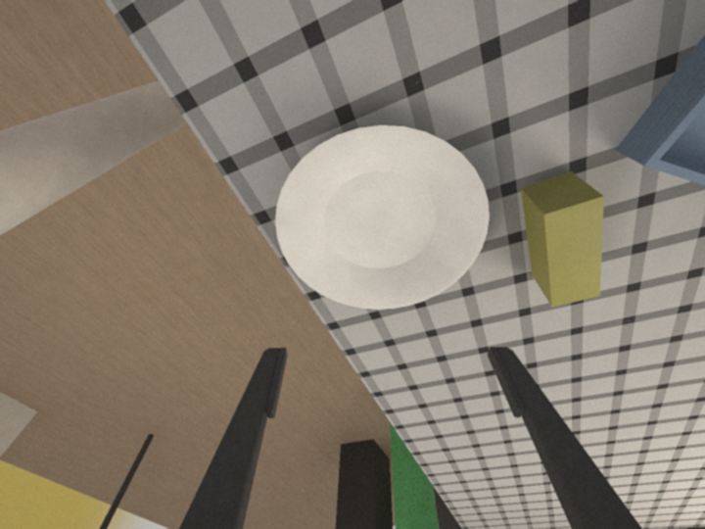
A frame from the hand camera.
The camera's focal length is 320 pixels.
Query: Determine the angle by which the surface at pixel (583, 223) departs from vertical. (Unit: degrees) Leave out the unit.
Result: 90
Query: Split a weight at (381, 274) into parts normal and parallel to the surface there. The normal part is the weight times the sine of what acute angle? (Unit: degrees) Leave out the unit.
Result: 61
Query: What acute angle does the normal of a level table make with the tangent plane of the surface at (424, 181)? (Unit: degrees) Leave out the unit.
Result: 62
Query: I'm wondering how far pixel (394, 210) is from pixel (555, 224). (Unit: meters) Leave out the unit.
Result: 0.100
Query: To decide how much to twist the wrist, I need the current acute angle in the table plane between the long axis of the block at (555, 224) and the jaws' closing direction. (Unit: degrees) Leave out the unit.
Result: 67
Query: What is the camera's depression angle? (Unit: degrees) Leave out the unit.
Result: 52
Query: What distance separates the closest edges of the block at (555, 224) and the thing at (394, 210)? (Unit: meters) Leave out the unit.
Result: 0.026
